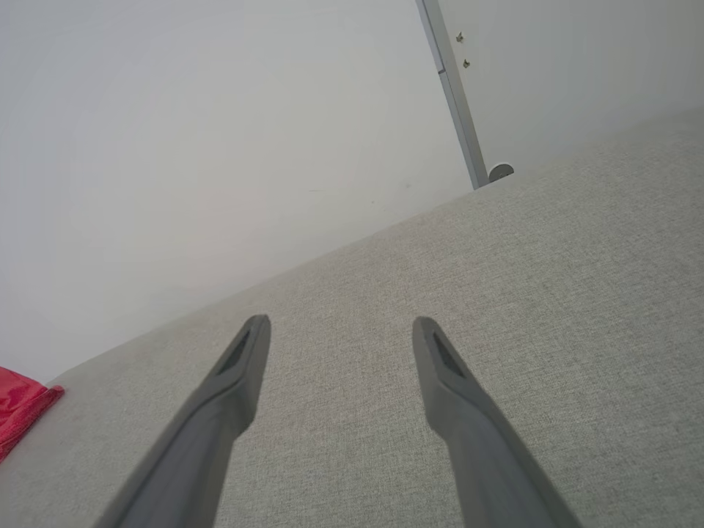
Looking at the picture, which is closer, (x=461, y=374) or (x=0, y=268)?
(x=461, y=374)

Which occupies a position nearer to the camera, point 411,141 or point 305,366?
point 305,366

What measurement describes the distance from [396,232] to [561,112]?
0.442m

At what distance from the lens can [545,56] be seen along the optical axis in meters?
0.567

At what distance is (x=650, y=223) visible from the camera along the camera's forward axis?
244mm

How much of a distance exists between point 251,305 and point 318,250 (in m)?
0.285

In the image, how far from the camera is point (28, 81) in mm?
502

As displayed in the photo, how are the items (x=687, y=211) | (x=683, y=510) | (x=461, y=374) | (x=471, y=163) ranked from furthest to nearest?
(x=471, y=163)
(x=687, y=211)
(x=683, y=510)
(x=461, y=374)

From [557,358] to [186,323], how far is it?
0.410m

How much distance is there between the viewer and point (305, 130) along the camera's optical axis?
557 millimetres

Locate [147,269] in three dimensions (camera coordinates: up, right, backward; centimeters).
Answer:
(-1.1, -39.2, -67.7)

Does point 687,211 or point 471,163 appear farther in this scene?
point 471,163

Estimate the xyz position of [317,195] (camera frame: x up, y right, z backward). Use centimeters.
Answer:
(11.6, -6.0, -61.6)

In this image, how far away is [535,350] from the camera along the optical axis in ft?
0.673

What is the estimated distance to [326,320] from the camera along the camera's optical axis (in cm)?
30.7

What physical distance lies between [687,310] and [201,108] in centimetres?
58.7

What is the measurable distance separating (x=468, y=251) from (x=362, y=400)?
149 millimetres

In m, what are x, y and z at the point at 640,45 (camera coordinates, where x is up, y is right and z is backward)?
(0.342, 0.452, -0.561)

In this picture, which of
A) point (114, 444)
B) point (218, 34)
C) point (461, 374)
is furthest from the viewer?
point (218, 34)

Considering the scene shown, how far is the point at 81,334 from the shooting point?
76.3 centimetres

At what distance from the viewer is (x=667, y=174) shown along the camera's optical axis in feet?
0.910

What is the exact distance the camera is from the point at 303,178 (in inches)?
23.57

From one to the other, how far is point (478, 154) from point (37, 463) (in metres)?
0.731
